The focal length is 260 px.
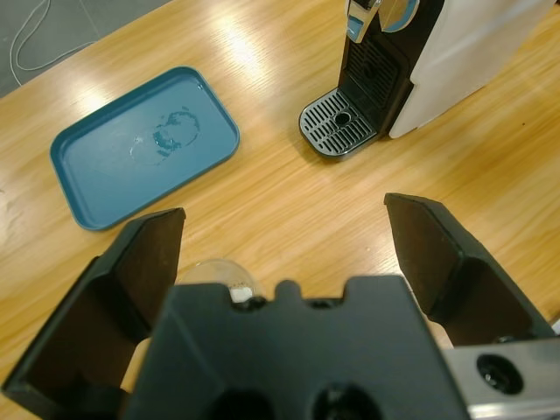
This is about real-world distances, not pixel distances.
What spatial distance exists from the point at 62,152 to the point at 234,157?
24.7 centimetres

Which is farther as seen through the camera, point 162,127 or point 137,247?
point 162,127

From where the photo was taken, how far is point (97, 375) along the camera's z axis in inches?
2.67

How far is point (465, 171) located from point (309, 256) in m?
0.23

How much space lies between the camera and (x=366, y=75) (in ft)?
0.91

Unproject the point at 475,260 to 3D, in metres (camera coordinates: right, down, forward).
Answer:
(0.052, 0.009, 0.071)

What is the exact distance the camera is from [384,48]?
0.23 m

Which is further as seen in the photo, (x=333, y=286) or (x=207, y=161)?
(x=207, y=161)

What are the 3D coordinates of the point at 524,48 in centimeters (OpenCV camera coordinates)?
(35.4, -26.5, 36.9)

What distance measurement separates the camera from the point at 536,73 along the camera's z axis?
1.171 ft

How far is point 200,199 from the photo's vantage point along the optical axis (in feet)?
1.11

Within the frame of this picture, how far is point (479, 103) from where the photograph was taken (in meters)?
0.35

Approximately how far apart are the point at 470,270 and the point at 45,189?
0.48 m

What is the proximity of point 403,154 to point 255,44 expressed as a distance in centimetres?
27.9

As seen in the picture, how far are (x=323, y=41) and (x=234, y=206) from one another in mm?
287

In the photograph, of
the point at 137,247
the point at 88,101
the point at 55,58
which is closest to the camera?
the point at 137,247

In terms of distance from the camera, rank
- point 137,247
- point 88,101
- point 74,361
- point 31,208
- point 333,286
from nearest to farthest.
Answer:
point 74,361 < point 137,247 < point 333,286 < point 31,208 < point 88,101

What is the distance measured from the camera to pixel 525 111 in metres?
0.34

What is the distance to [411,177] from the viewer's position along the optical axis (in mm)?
330

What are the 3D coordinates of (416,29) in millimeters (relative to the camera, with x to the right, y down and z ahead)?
(100, -151, 195)

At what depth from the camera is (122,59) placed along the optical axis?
15.84 inches

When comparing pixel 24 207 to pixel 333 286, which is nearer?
pixel 333 286

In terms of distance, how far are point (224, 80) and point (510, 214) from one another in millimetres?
420
